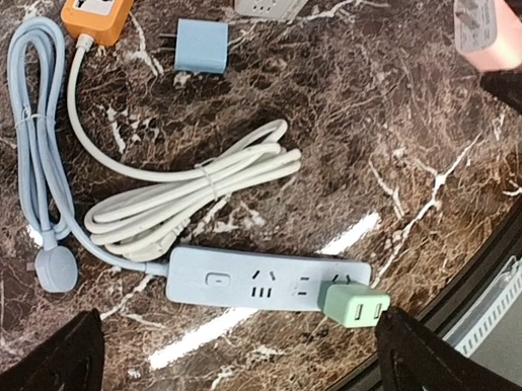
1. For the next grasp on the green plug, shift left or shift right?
right
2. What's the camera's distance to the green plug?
22.5 centimetres
